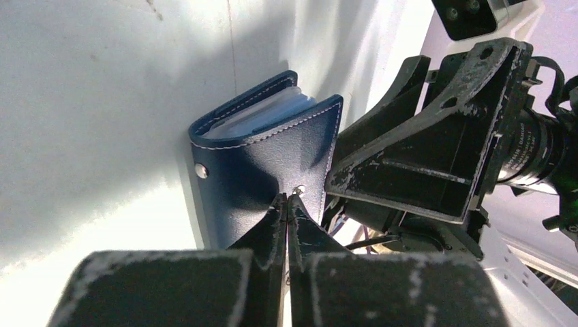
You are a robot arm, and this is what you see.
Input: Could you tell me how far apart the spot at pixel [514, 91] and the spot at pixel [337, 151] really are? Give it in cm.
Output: 10.5 centimeters
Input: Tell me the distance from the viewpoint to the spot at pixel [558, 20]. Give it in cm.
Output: 40.7 centimeters
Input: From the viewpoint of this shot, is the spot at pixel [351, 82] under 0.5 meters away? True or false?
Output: true
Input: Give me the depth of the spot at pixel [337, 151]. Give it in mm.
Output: 205 millimeters
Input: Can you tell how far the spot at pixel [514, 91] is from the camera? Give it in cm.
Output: 15.6 centimeters
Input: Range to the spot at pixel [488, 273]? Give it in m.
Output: 0.287 meters
